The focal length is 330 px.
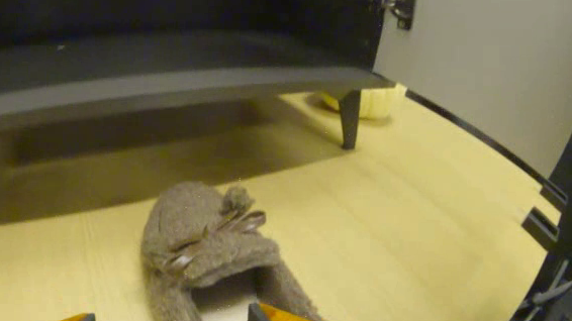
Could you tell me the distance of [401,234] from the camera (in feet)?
1.076

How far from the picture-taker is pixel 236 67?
0.307m

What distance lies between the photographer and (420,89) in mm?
331

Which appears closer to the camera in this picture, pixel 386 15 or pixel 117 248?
pixel 117 248

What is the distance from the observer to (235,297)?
217mm

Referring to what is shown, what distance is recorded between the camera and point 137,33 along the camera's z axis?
402 mm

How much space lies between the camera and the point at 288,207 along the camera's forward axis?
1.064 ft

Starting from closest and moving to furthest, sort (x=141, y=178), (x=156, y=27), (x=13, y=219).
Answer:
1. (x=13, y=219)
2. (x=141, y=178)
3. (x=156, y=27)

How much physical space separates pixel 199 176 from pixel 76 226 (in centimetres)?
14.2

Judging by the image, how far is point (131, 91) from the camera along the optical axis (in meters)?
0.216

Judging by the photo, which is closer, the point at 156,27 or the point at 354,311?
the point at 354,311

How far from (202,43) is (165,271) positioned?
12.56 inches

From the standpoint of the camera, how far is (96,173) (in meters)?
0.294

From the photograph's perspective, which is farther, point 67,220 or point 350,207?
point 350,207

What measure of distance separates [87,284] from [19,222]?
102 mm

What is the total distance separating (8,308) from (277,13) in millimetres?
608

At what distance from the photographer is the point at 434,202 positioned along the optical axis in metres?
0.392

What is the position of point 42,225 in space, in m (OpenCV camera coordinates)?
(-0.204, 0.069, 0.217)

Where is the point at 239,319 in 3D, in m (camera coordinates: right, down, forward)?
(-0.023, 0.126, 0.203)

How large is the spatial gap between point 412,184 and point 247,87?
27.5 centimetres

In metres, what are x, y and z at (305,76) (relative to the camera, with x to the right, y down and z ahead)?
(0.024, -0.094, 0.319)

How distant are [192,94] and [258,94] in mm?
62

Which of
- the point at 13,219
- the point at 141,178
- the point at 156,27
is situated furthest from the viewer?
the point at 156,27
